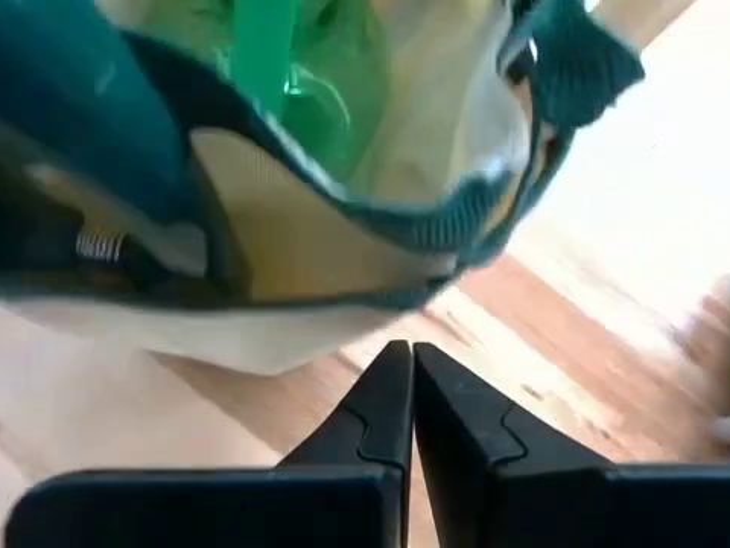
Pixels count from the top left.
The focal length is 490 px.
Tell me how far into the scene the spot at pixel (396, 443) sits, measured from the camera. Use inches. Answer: 2.4
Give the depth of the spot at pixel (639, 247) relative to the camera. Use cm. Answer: 25.8
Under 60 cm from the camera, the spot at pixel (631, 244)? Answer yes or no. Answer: Yes
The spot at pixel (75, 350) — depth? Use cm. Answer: 17.7
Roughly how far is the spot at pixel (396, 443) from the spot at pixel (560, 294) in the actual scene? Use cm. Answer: 19.6
